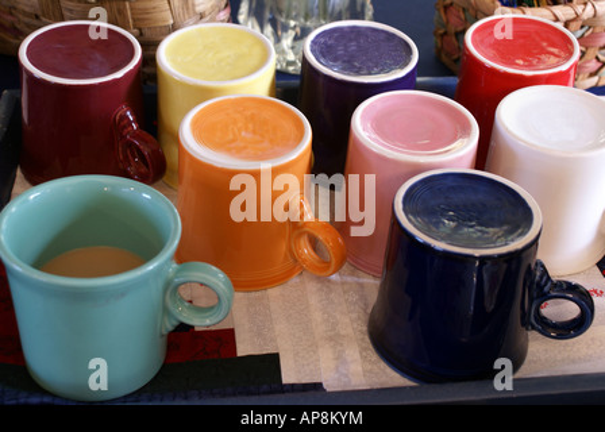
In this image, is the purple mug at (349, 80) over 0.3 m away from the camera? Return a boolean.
true
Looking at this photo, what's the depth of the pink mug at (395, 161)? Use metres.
approx. 0.705 m
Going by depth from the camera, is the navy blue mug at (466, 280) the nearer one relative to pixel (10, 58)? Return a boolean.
true
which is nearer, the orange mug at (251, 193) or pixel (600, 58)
the orange mug at (251, 193)
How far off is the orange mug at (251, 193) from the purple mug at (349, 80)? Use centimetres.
approx. 11.4 cm
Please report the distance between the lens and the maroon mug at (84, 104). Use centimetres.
approx. 73.7 cm
